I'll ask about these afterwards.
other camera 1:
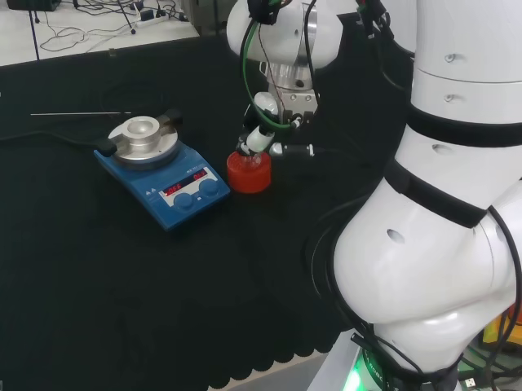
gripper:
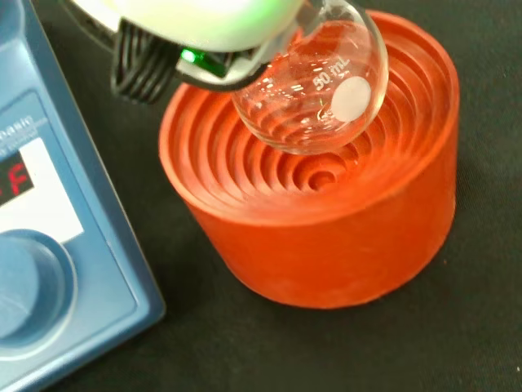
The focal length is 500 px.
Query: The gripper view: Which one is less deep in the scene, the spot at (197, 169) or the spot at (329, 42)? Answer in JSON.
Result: {"answer": "spot at (329, 42)"}
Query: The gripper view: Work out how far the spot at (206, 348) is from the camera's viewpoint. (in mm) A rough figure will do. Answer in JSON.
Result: {"answer_mm": 173}
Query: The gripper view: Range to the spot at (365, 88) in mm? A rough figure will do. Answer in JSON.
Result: {"answer_mm": 141}
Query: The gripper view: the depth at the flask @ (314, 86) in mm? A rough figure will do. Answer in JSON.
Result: {"answer_mm": 142}
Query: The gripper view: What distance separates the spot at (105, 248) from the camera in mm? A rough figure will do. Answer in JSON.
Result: {"answer_mm": 161}
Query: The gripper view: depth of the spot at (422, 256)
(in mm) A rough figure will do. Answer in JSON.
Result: {"answer_mm": 162}
